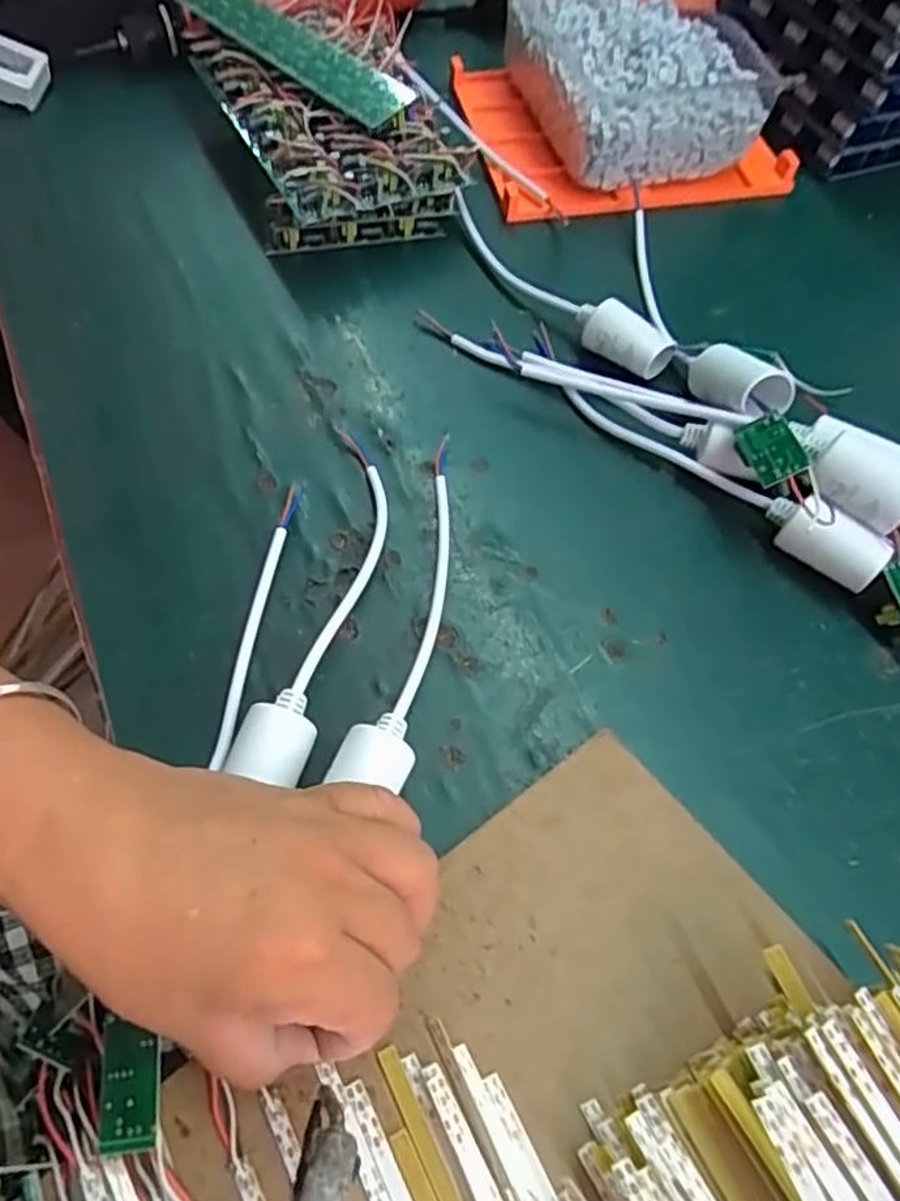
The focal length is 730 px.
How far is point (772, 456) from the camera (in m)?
0.323
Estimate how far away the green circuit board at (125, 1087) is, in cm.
22.6
